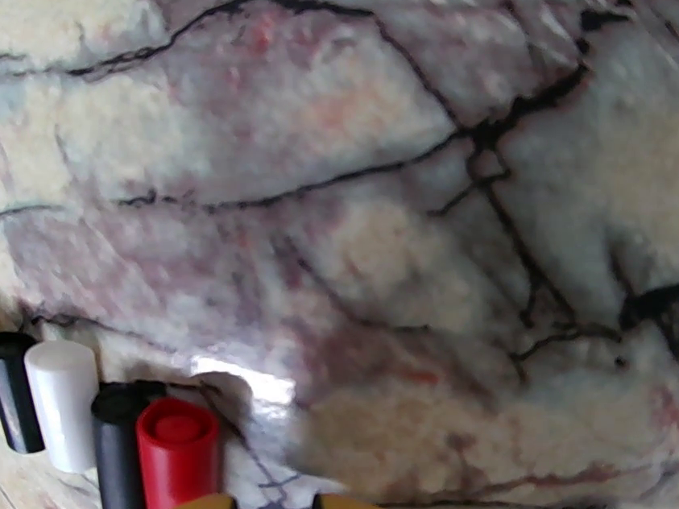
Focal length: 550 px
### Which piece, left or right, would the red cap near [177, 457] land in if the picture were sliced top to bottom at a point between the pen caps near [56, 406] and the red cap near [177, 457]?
right

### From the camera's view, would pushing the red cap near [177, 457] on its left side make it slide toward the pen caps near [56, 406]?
no

